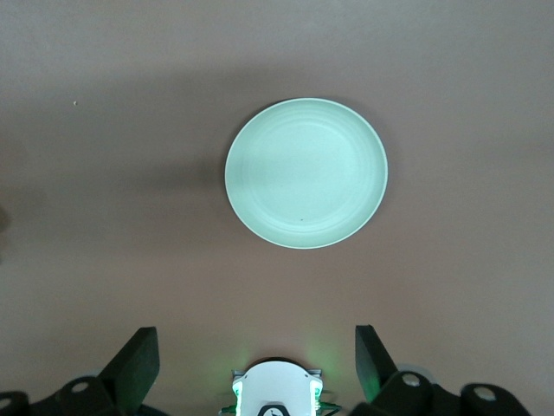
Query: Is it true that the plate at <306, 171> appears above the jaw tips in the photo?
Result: Yes.
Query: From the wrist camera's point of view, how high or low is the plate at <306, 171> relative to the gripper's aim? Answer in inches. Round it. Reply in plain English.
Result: Offset is 3 inches up.
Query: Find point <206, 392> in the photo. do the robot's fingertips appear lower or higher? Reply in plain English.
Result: The robot's fingertips are higher in the photo.
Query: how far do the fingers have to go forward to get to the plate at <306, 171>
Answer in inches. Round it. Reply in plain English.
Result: Around 13 inches forward.
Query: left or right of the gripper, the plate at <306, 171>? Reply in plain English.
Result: It's right for the plate at <306, 171>.
